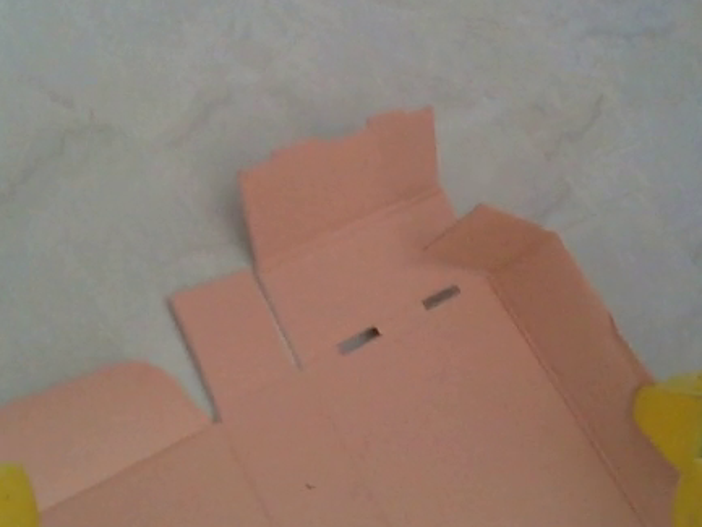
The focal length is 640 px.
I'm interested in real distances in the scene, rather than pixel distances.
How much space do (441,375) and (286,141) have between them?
123 millimetres

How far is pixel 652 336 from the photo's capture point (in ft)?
1.25

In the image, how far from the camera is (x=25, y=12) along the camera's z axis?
242 millimetres

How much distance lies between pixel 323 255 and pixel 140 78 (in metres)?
0.10

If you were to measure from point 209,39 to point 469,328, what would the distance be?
0.17 metres

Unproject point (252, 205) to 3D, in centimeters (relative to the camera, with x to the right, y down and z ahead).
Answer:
(-3.9, -2.3, 24.9)

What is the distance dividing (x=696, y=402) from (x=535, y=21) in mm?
290

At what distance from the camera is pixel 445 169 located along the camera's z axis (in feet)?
1.09

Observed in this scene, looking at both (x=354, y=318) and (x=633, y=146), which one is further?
(x=633, y=146)

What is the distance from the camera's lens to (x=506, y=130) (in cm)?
37.1

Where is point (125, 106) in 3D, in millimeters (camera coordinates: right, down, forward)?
(-90, -63, 251)

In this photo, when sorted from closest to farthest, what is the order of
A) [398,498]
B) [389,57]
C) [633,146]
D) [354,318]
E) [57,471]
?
[57,471]
[398,498]
[354,318]
[389,57]
[633,146]

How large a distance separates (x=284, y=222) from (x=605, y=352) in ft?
0.49

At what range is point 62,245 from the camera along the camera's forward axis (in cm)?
22.1

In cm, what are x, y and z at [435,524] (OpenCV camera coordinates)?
(3.2, 10.0, 24.3)

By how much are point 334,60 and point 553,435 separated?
8.09 inches

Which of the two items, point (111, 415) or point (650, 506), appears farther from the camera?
point (650, 506)

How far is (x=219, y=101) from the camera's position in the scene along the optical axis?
0.27 m

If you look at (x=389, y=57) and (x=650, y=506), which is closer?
(x=650, y=506)

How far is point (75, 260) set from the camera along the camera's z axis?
222 mm

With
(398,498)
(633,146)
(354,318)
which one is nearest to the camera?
(398,498)

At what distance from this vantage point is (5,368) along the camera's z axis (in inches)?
7.87

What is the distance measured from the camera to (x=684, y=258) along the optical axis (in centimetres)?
42.7
